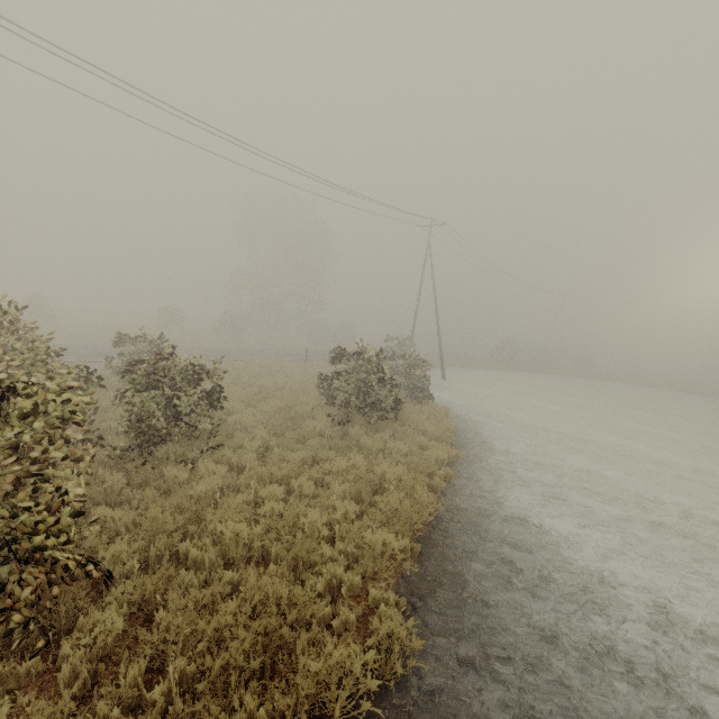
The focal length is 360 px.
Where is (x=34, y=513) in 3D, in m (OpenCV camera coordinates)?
(-3.21, 1.53, 3.55)

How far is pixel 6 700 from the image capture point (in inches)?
118

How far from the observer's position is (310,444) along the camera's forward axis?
9430 millimetres

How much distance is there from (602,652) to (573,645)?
1.18ft

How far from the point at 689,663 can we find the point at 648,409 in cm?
2778

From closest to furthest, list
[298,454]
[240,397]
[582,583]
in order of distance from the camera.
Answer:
1. [582,583]
2. [298,454]
3. [240,397]

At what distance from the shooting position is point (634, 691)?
13.7ft

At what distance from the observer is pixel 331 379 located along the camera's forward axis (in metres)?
12.2

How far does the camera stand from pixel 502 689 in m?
3.96

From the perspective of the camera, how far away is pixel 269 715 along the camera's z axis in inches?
126

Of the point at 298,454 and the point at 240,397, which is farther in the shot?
the point at 240,397

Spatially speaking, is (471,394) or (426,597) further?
(471,394)

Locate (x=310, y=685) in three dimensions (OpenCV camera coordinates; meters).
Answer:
(-0.46, 3.08, 3.39)

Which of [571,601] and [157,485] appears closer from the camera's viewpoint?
[571,601]

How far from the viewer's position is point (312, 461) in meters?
9.17

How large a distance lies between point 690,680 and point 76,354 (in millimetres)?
24335

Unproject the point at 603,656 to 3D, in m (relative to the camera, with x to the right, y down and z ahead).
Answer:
(3.11, 3.78, 4.58)

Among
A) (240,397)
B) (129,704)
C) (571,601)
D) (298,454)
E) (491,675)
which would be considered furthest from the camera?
(240,397)

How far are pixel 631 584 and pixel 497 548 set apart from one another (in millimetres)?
2190

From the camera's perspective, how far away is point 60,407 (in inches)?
166
